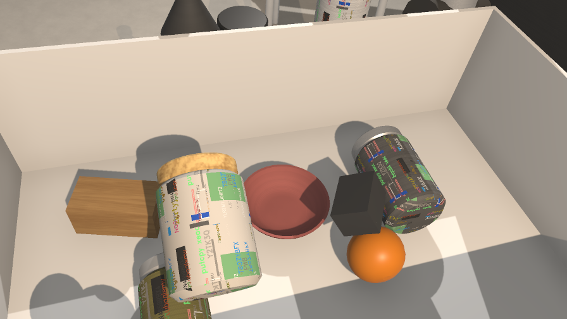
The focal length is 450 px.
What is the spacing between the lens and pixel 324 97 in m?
0.595

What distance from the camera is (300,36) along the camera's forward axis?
1.673 feet

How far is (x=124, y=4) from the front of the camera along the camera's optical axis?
2031 millimetres

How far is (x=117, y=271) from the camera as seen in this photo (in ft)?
1.542

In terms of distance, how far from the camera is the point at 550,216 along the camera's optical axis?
52.8 cm

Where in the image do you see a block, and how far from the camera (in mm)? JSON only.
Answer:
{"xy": [359, 204], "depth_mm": 446}

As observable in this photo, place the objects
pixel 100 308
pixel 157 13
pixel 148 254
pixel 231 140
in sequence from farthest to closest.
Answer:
pixel 157 13 > pixel 231 140 > pixel 148 254 > pixel 100 308

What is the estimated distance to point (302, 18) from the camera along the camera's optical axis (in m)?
2.078

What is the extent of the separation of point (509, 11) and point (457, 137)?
1.301ft

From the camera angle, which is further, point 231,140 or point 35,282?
point 231,140

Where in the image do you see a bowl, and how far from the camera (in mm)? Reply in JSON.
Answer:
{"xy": [286, 201], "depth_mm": 542}

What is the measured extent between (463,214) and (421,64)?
20.2 centimetres

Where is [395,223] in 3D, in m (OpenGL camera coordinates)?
(0.123, -0.070, -0.496)

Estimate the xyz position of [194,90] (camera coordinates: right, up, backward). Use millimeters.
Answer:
(-103, 80, -524)

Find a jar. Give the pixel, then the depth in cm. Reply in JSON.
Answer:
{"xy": [399, 179], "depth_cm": 49.5}

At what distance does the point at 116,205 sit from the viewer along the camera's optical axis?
1.549 feet

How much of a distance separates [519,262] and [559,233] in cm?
5.7

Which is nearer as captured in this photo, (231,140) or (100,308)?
(100,308)

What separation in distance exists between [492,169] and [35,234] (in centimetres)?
56.8

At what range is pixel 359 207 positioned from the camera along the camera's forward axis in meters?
0.442
